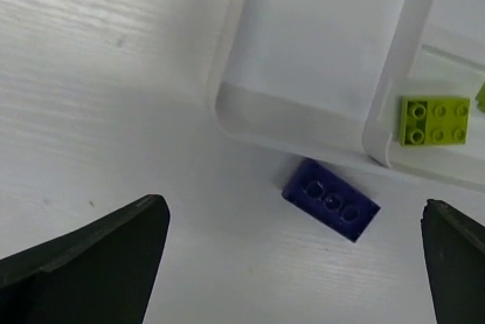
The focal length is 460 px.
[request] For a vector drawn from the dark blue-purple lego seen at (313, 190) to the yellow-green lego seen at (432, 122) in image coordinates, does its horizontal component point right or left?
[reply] right
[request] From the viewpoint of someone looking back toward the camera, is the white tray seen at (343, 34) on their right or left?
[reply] left
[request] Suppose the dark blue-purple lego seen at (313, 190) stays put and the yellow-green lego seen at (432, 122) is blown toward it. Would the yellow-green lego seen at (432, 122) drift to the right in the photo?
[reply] no
